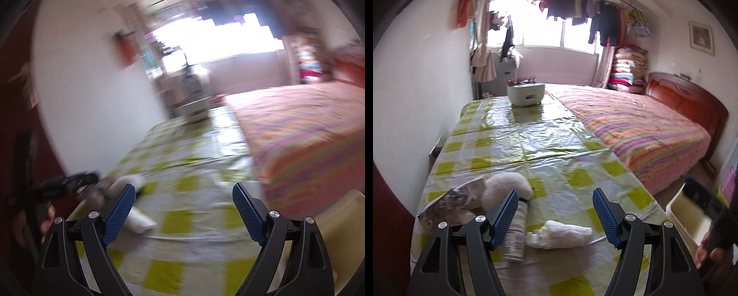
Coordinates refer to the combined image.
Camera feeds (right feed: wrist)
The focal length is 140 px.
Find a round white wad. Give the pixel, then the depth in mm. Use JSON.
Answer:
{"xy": [505, 187], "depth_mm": 222}

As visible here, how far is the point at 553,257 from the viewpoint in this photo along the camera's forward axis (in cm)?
17.1

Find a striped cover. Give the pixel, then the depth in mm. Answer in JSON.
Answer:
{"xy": [635, 127], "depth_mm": 591}

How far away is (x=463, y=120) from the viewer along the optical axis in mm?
547

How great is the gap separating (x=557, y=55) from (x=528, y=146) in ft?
8.670

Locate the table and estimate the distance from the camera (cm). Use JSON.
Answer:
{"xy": [532, 136], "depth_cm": 45.9}

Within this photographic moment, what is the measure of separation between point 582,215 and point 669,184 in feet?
3.028

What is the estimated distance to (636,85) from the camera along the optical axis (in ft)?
6.909

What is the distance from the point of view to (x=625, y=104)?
1.002 meters

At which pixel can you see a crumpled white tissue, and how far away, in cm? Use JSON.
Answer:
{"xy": [559, 234], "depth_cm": 17.0}

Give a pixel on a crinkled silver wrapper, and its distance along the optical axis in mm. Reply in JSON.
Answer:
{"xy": [448, 207], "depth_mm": 150}

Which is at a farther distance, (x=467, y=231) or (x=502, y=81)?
(x=502, y=81)

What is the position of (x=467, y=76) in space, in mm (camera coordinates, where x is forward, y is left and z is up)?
(1065, 913, 804)

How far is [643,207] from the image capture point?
0.821 ft

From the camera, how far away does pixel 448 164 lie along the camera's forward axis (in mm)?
308

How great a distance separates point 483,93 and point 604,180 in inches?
82.85

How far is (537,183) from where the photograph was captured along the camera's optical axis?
0.972ft

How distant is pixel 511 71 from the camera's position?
5.636 feet

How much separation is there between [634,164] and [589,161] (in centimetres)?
17.8

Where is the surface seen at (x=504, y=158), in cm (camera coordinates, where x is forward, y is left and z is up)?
(35.4, 13.4, -1.1)

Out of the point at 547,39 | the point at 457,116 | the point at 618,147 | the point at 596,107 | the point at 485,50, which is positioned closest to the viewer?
the point at 618,147

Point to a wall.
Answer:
(418, 102)

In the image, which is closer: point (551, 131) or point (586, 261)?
point (586, 261)
